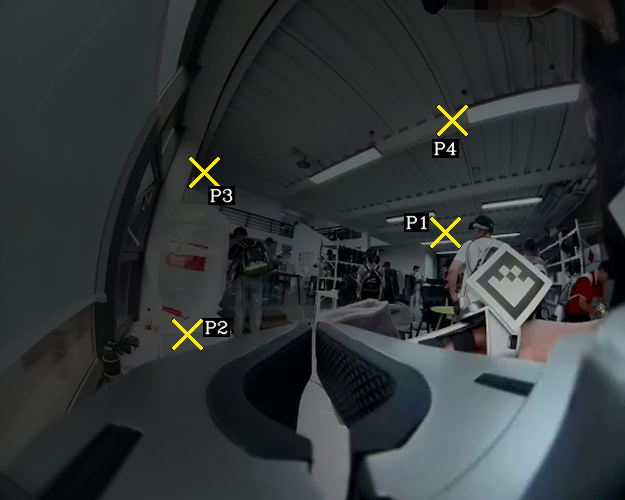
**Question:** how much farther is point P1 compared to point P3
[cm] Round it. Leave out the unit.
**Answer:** 166

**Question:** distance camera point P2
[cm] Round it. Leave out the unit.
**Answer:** 56

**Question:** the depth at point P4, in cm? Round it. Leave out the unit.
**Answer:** 140

